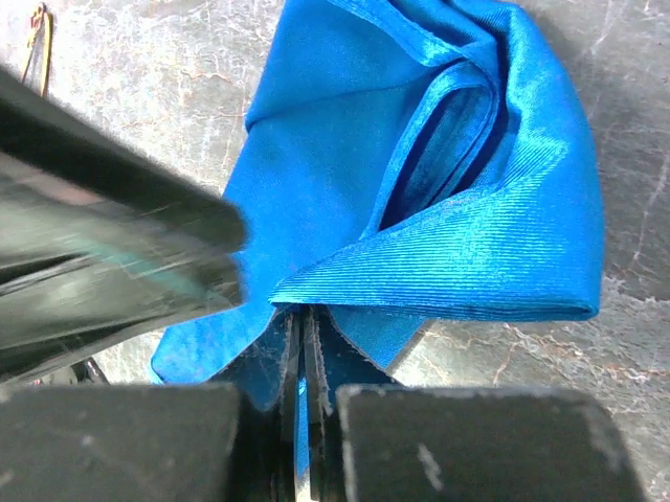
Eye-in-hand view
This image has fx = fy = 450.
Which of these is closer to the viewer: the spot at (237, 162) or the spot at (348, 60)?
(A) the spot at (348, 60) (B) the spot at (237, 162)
(A) the spot at (348, 60)

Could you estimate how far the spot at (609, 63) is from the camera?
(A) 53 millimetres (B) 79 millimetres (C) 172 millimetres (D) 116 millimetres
(D) 116 millimetres

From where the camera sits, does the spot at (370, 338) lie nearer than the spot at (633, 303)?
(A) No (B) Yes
(A) No

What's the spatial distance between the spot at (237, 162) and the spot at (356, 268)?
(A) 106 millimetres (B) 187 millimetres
(A) 106 millimetres

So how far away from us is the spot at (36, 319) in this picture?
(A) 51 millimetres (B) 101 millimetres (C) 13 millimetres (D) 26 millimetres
(B) 101 millimetres

